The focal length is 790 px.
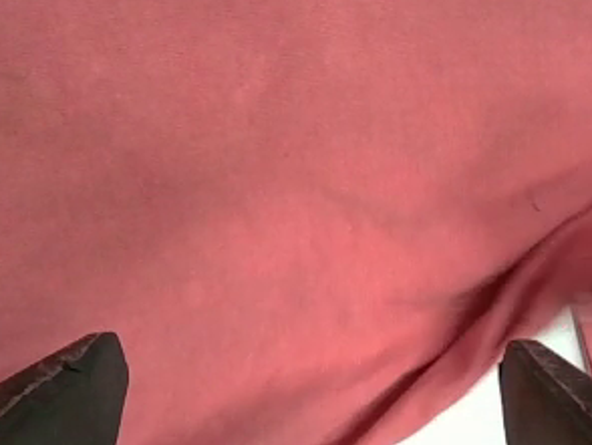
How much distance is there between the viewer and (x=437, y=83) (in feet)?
0.710

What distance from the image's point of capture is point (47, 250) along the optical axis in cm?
17.6

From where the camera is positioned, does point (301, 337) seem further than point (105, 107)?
Yes

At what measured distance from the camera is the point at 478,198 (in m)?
0.234

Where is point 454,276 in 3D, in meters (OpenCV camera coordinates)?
(0.048, 0.017, 0.237)

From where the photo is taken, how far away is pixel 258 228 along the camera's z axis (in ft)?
0.657

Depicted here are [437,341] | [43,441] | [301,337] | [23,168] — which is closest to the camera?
[43,441]

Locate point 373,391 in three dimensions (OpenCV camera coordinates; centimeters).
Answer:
(2.3, 5.0, 23.2)

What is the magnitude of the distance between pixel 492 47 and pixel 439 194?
44mm

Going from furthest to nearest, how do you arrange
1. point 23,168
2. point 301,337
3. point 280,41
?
point 301,337 → point 280,41 → point 23,168

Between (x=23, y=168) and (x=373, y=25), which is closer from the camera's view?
(x=23, y=168)

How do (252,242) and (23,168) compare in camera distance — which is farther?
(252,242)

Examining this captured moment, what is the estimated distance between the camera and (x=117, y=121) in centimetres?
17.7

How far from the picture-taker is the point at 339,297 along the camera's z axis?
218mm

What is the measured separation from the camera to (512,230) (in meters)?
0.244

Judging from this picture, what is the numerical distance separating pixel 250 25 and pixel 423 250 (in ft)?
0.274

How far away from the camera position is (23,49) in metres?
0.164

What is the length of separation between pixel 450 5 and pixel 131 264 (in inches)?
4.22

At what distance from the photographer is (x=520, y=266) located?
0.250 meters

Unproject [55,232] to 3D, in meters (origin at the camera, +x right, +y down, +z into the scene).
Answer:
(-0.052, 0.002, 0.176)

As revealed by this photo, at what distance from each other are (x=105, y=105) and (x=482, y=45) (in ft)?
0.348

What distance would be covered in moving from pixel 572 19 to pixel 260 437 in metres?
0.152

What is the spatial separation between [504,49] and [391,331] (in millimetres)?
87
